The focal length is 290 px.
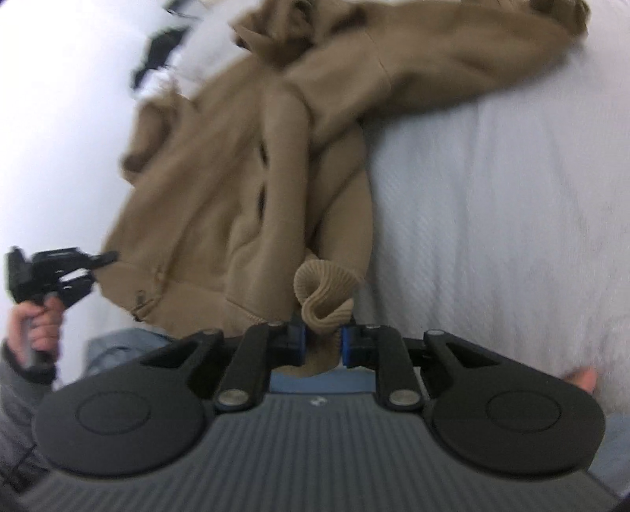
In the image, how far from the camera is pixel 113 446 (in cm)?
3.6

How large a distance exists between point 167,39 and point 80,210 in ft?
3.120

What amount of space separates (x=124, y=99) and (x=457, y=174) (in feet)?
5.096

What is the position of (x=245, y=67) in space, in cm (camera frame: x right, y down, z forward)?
(-17.6, -42.1, 57.4)

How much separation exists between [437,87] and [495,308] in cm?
23.8

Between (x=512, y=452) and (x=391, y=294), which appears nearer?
(x=512, y=452)

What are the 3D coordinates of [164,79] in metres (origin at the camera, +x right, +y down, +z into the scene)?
(-0.706, -0.762, 1.021)

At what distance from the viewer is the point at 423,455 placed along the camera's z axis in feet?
0.138

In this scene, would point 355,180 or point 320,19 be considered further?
point 320,19

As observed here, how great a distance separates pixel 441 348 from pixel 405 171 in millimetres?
249

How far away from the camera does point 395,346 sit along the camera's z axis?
0.082 m

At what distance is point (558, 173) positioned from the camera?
200 mm

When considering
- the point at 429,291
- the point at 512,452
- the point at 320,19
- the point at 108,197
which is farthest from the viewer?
the point at 108,197

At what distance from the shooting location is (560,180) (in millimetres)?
197

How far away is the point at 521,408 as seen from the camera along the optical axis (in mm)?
47

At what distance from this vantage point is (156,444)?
0.040m

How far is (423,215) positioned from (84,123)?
1464 millimetres

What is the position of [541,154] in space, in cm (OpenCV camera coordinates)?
(21.3, -9.0, 21.3)

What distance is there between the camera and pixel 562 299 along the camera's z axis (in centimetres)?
16.9

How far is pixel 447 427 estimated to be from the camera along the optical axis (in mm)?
47

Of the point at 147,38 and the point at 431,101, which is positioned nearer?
the point at 431,101

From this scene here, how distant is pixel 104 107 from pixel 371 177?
143.0cm

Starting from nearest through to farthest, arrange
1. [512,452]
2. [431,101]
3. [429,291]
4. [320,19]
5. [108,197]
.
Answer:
[512,452] < [429,291] < [431,101] < [320,19] < [108,197]
